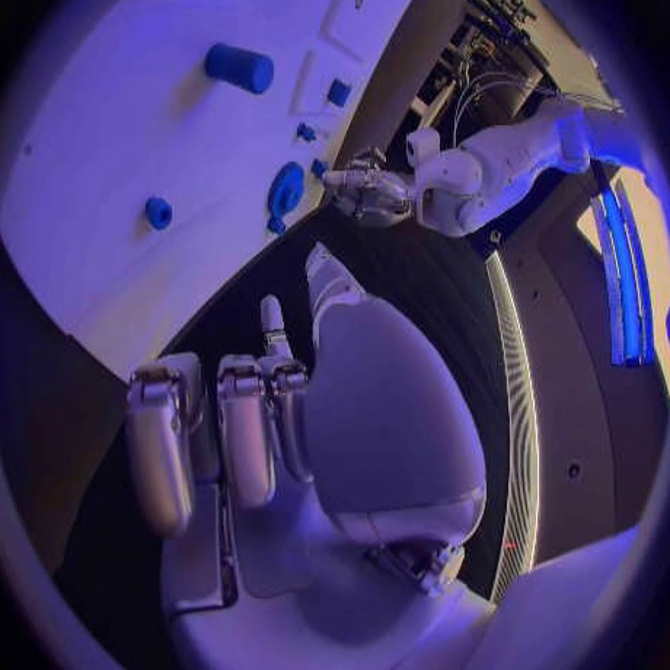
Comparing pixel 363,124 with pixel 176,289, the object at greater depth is pixel 363,124.
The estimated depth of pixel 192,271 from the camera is 154 mm.
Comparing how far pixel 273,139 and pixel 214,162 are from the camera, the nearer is pixel 214,162.
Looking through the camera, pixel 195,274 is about 161 mm away.
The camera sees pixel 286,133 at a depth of 153 mm.
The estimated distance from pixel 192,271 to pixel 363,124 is 355 mm.
